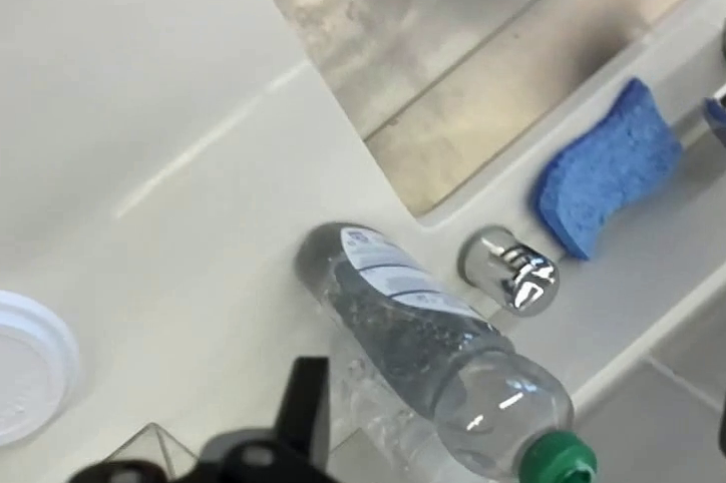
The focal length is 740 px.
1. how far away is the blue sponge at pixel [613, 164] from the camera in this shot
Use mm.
495mm
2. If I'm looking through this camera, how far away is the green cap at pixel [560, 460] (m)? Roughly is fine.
0.28m
